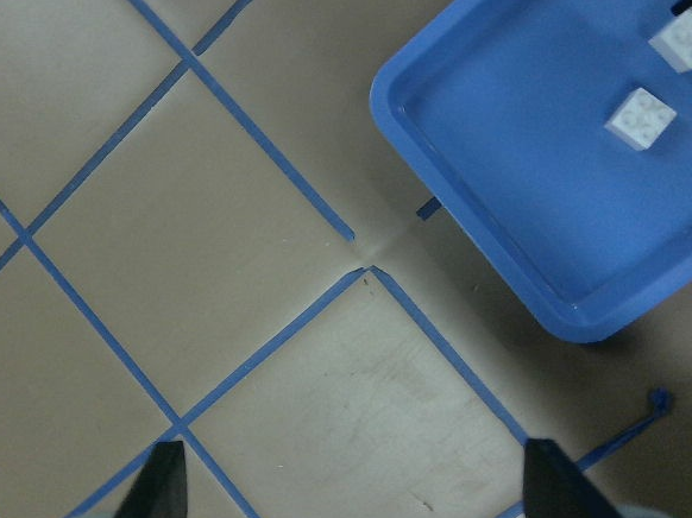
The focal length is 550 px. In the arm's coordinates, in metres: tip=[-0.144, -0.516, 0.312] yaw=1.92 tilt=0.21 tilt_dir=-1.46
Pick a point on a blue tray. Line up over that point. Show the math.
Blue tray: at (495, 102)
Where the gripper would land: (405, 293)
Gap right in the image ≈ 0.073 m
Gap up in the image ≈ 0.159 m
Image right, in the arm's axes = (cos(yaw), sin(yaw)) = (cos(1.92), sin(1.92)) = (-0.342, 0.940)
Image up, in the arm's axes = (-sin(yaw), cos(yaw)) = (-0.940, -0.342)
Move = gap right × image right + gap up × image up = 0.073 × (-0.342, 0.940) + 0.159 × (-0.940, -0.342) = (-0.174, 0.014) m
New position = tip + move = (-0.144, -0.516) + (-0.174, 0.014) = (-0.318, -0.502) m
Distance to move = √((-0.174)² + 0.014²) = 0.175 m
Lined up to begin with (within 0.02 m)? 0.175 ≥ 0.02, so no
